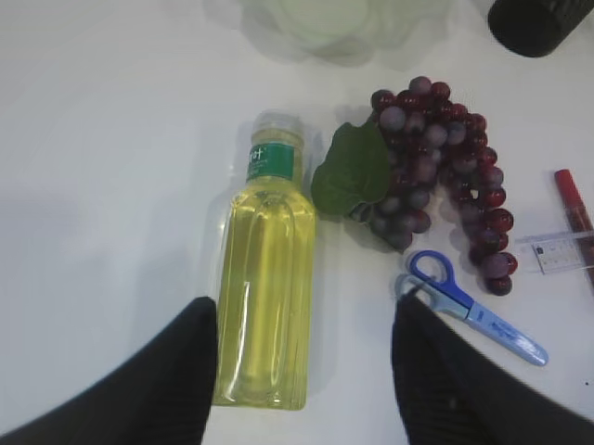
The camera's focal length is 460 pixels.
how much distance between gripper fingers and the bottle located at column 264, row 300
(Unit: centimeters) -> 16cm.
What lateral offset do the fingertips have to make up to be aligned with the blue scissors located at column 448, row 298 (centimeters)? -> 11cm right.
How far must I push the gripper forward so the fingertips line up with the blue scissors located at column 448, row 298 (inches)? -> 8in.
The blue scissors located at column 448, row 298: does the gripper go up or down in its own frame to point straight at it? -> Down.
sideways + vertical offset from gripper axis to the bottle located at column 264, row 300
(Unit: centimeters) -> 2cm left, 8cm down.
